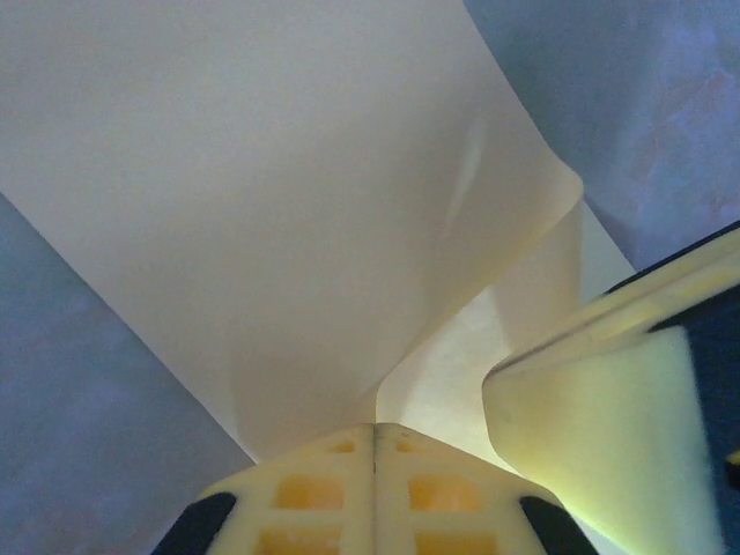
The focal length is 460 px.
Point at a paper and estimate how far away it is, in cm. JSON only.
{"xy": [286, 184], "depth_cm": 9.1}
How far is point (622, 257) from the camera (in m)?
0.12
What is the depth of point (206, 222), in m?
0.09
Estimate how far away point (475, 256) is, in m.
0.11
